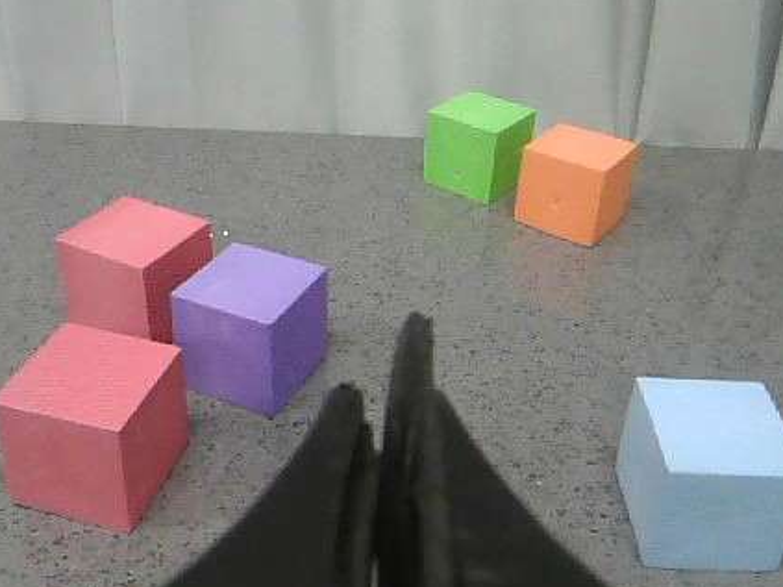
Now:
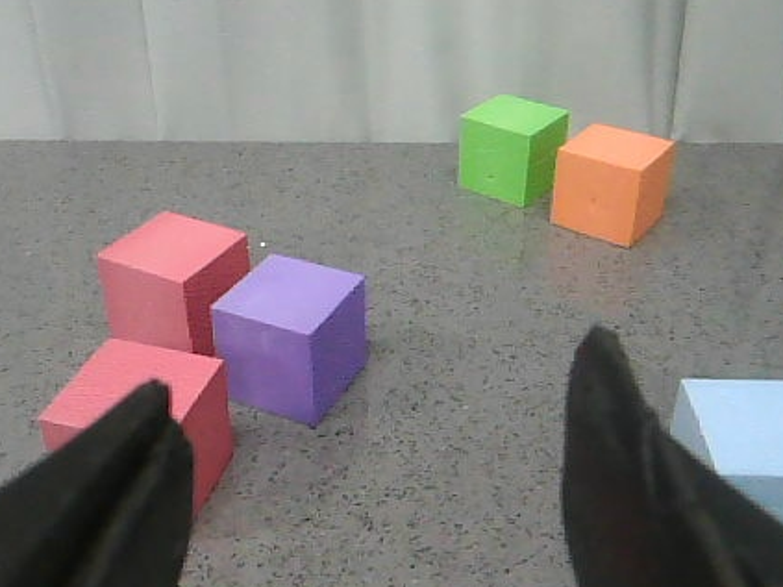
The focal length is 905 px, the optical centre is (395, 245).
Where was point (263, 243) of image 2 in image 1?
[226, 232]
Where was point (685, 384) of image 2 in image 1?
[640, 382]
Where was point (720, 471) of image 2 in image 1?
[672, 468]
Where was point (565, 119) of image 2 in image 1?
[532, 117]
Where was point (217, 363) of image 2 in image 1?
[175, 351]
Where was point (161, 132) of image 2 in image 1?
[126, 117]
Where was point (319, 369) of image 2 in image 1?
[278, 359]
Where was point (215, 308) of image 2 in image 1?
[175, 295]
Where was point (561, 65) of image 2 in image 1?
[530, 64]
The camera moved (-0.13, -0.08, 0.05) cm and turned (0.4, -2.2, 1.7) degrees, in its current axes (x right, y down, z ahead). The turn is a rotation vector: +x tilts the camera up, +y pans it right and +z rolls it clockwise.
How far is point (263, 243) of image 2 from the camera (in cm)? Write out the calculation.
Match in image 1: (226, 232)
Lens distortion: small
Without the rotation = (226, 232) rotated by (-0.4, 2.2, -1.7) degrees = (262, 243)
Disparity in x = 262 - 263 = -1 px, too small to triangulate
Depth by eye ≈ 64.1 cm
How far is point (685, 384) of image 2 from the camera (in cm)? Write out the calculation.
Match in image 1: (640, 382)
Lens distortion: small
Without the rotation = (640, 382) rotated by (-0.4, 2.2, -1.7) degrees = (682, 382)
Disparity in x = 682 - 685 = -3 px, too small to triangulate
Depth by eye ≈ 41.3 cm
